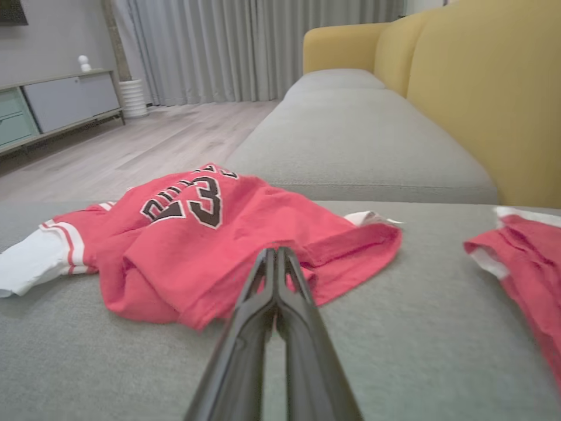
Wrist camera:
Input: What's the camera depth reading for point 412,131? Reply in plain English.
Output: 27.7 inches from the camera.
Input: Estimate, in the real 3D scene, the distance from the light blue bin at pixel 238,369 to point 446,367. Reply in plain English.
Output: I don't see the light blue bin anywhere in the frame.
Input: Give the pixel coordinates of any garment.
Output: 203,245
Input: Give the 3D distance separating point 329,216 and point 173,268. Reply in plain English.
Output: It comes to 6.6 inches.
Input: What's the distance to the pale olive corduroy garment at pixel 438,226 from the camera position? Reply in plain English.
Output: I can't spot any pale olive corduroy garment.
